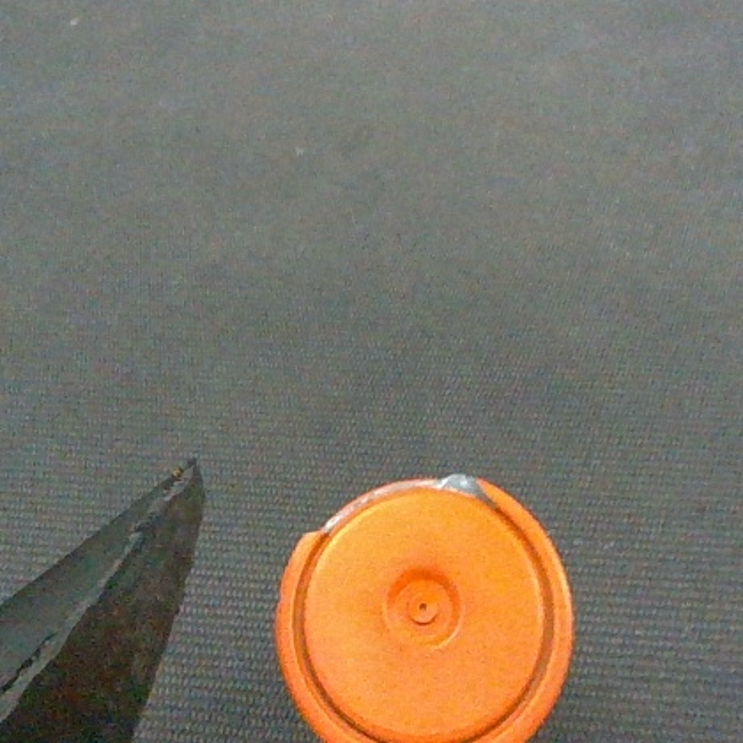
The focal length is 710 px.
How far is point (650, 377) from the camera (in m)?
0.23
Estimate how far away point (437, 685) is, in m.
0.10
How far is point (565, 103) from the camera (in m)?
0.34
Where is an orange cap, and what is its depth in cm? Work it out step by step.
Pixel: (425, 620)
Opposite edges: (278, 608), (570, 608)
Span in pixels = 570 - 278 = 292 px
True span ≈ 4.4 cm
Depth = focal length * true span / span in pixels = 710 * 4.4 / 292 = 10.7 cm
